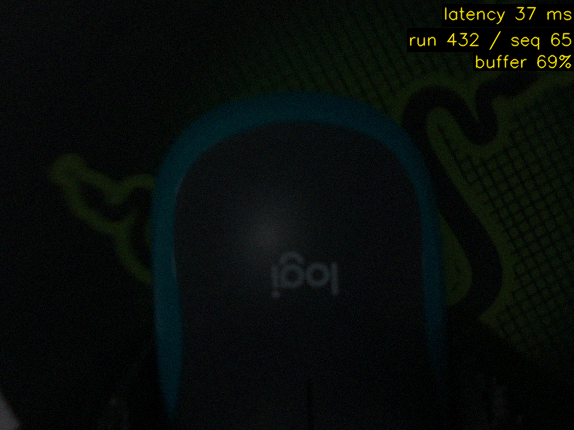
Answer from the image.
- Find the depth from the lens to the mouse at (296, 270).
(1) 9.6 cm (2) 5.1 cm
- 1
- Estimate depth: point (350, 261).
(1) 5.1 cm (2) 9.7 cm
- 2
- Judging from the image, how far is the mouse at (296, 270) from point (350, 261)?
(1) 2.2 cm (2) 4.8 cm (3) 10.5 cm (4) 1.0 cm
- 4
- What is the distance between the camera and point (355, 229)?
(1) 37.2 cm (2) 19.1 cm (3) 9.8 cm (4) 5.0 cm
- 3
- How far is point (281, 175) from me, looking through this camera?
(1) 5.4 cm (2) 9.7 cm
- 2
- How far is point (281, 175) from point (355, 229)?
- 1.7 cm
